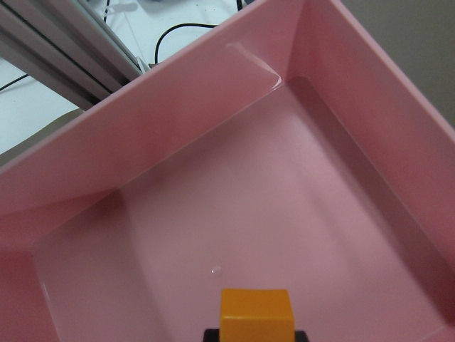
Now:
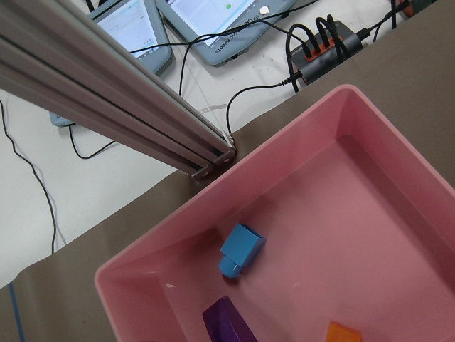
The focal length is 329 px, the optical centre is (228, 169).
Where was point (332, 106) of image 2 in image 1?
[284, 12]
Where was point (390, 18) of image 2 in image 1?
out of view
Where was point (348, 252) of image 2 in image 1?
[288, 228]
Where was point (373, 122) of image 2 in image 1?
[340, 35]
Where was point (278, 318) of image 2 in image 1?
[188, 314]
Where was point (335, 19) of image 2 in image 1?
out of view
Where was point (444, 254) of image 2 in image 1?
[412, 236]
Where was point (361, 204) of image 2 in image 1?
[311, 166]
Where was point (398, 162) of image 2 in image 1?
[367, 99]
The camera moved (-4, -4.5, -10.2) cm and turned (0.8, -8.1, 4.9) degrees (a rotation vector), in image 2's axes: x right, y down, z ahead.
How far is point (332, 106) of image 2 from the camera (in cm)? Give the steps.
In image 1: (284, 12)
Lens distortion: small
Corrected for the turn = (284, 12) rotated by (-0.8, 8.1, -4.9) degrees = (319, 6)
Disparity in y = 6 − 106 = -100 px
Pixels from centre = 6 − 169 = -163 px
Depth = (focal length × move down − pixels from centre × move ahead) ÷ disparity = (329 × (-4.5) − (-163) × (-10.2)) ÷ (-100) = (-1480.5 − 1662.6) ÷ (-100) = -3143.1 ÷ (-100) = 31.4 cm
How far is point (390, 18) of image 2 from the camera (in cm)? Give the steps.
In image 1: out of view, so can't triangulate
Depth ≈ 49.8 cm
